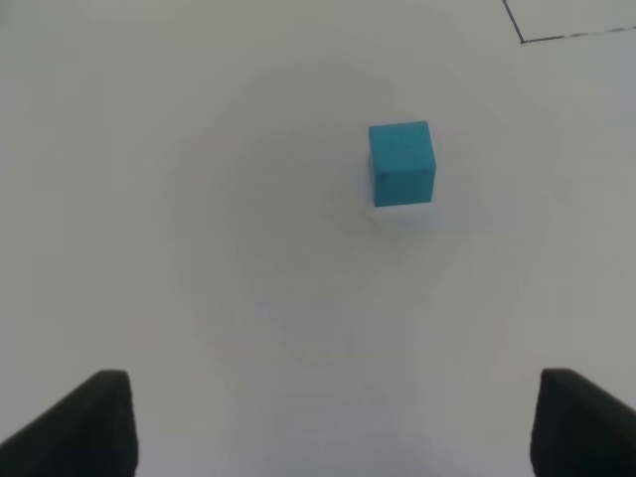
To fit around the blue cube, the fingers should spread 4.2 centimetres.
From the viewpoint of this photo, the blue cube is 38.8 centimetres away.
